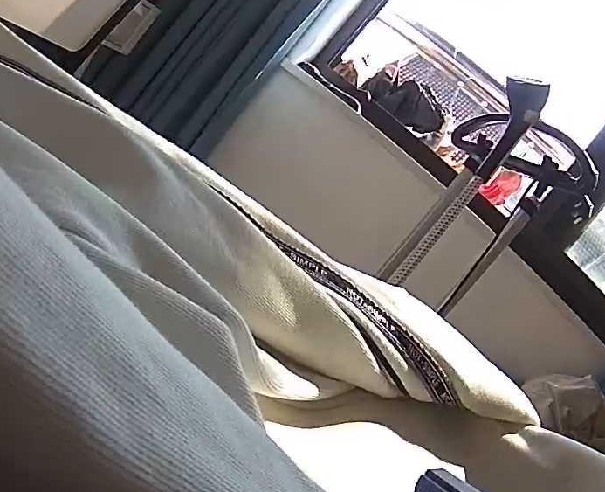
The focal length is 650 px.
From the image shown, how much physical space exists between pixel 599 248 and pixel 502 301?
386 millimetres

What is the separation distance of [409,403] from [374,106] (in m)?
1.55

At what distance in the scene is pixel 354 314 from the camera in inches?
13.61

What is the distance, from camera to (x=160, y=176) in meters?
0.28

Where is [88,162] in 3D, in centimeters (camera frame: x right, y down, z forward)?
(-8.7, -3.6, 25.9)

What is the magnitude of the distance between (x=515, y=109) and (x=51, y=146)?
4.106ft

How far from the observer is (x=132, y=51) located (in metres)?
1.73

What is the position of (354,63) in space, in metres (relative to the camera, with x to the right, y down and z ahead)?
(0.170, -0.558, 1.952)

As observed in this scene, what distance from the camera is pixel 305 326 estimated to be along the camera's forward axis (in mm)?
319

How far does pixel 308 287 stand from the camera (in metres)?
0.32

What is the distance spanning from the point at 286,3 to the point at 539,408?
3.840ft

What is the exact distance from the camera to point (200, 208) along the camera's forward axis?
0.29 metres

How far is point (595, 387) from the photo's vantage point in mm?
1377

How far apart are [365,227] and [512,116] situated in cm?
52.0

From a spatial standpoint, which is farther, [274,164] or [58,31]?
[274,164]

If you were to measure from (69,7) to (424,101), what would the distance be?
1.14m

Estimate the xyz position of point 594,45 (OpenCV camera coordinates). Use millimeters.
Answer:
(900, -616, 1786)

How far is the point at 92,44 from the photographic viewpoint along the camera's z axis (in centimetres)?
128.7

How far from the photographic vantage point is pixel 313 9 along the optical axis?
1637 millimetres
